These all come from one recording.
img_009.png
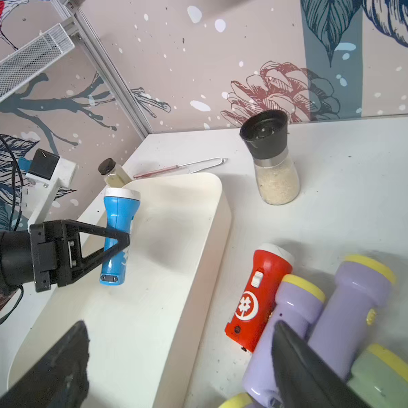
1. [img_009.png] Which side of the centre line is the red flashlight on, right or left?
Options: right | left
right
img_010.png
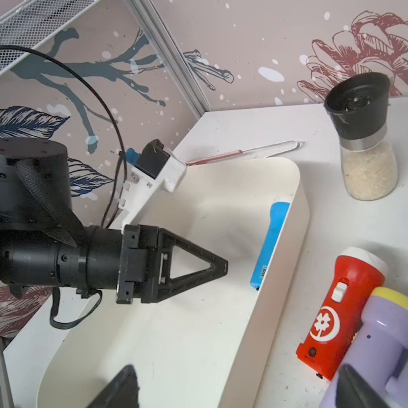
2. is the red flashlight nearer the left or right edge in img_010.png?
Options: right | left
right
